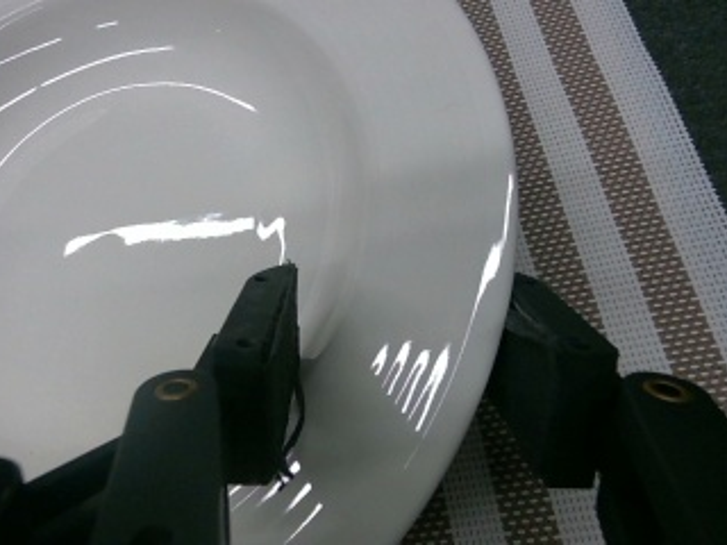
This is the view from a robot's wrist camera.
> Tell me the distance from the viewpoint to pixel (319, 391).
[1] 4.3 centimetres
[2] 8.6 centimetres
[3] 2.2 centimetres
[2]
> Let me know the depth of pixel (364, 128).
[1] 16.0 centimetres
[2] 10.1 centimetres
[2]
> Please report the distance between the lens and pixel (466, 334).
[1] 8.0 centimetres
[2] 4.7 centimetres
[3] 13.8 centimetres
[1]
